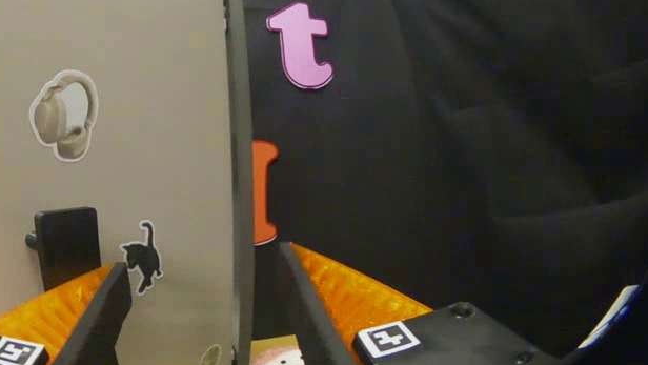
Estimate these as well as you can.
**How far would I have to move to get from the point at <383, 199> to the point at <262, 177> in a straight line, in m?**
About 0.391 metres.

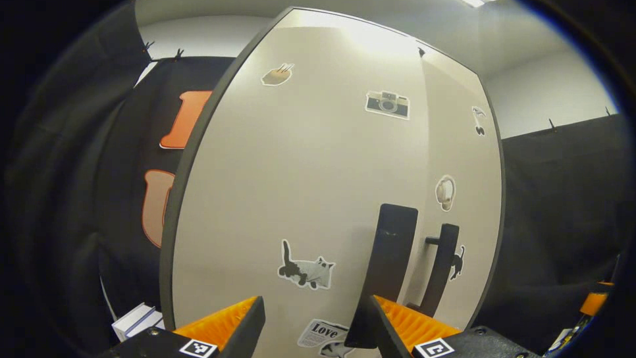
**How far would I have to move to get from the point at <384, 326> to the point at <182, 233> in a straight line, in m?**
About 0.221 metres.

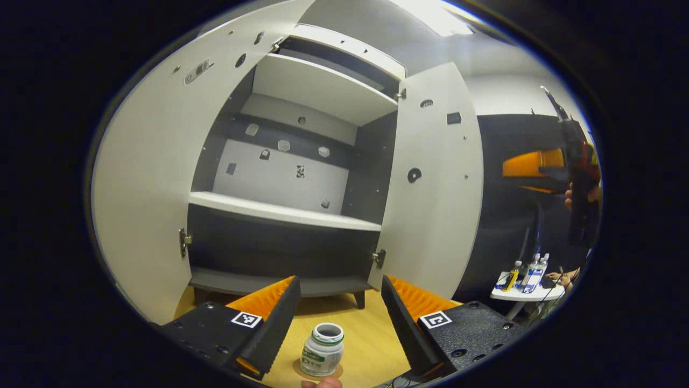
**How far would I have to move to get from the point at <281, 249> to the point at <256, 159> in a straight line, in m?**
About 0.368 metres.

